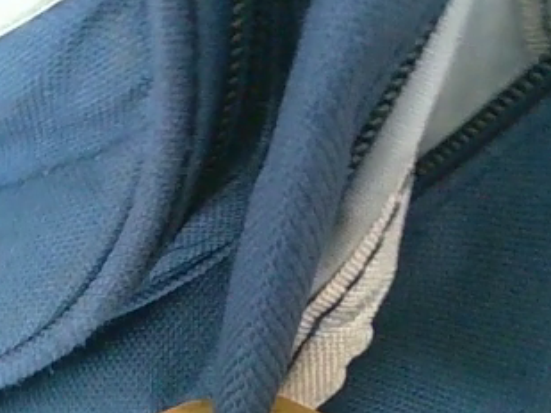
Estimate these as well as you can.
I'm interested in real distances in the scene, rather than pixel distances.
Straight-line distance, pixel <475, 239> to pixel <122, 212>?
0.055 m
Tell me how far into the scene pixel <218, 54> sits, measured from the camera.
0.097 m
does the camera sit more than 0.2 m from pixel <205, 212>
No
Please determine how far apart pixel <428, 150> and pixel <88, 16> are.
0.057 m
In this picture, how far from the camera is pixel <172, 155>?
0.100 m
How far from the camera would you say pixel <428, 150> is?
0.111 m
